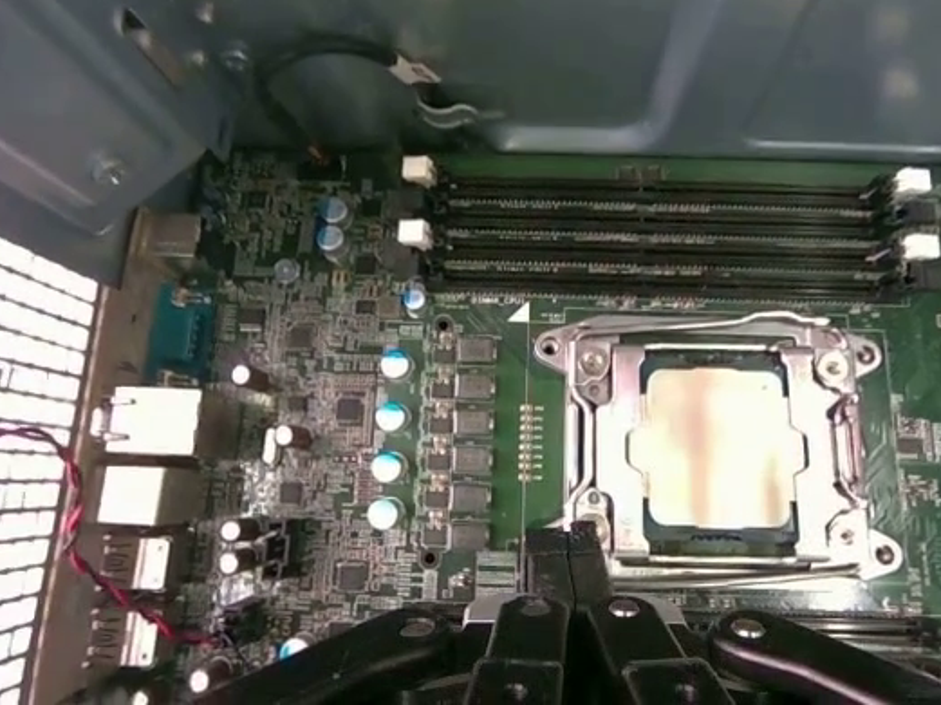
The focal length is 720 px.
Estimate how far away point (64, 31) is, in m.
0.129
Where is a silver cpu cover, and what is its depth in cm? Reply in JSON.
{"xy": [712, 425], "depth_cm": 19.9}
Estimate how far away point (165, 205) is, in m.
0.206
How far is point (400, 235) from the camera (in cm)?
20.5
